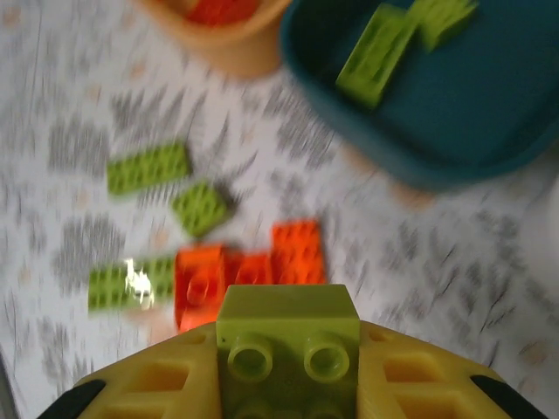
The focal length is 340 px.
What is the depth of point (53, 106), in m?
0.302
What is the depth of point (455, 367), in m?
0.065
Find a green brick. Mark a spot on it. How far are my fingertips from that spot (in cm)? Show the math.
Where the fingertips would meet: pixel (286, 339), depth: about 9.3 cm
Green brick: pixel (288, 338), depth: about 7.3 cm
Forward = object depth - fingertip depth = 7.3 - 9.3 = -2.0 cm
Right of the fingertips: about 0.0 cm
Down from the fingertips: about -0.8 cm
Distance = sqrt(forward^2 + right^2 + down^2) = sqrt((-2.0)^2 + 0.0^2 + (-0.8)^2) = 2.2 cm
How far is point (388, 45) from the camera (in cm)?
23.8
